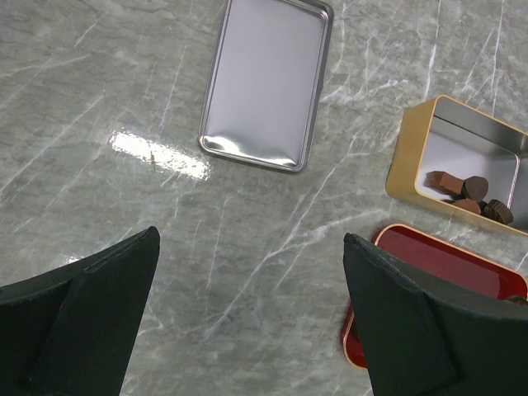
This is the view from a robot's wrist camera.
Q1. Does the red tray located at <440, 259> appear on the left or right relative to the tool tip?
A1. Easy: right.

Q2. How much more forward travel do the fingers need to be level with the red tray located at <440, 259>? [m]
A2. That'd be 0.120 m.

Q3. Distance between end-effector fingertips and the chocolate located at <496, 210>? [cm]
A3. Close to 38.9 cm.

